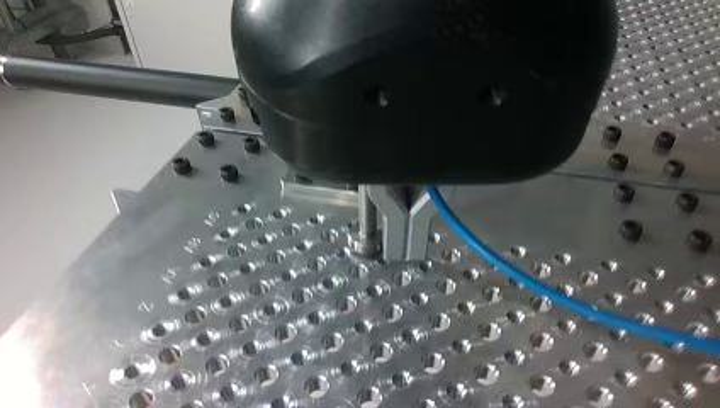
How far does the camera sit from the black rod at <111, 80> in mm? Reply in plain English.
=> Around 456 mm.
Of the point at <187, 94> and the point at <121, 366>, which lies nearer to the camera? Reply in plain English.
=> The point at <121, 366> is in front.
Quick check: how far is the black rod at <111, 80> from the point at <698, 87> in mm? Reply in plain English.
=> That's roughly 469 mm.
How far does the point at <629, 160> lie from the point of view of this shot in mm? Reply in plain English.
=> It's 300 mm away.
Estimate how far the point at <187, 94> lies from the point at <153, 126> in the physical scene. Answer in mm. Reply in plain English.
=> My estimate is 1289 mm.
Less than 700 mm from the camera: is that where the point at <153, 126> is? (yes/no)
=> no
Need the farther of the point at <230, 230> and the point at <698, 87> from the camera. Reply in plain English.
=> The point at <698, 87> sits farther back.
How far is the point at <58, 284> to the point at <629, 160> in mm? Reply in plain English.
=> They're about 305 mm apart.
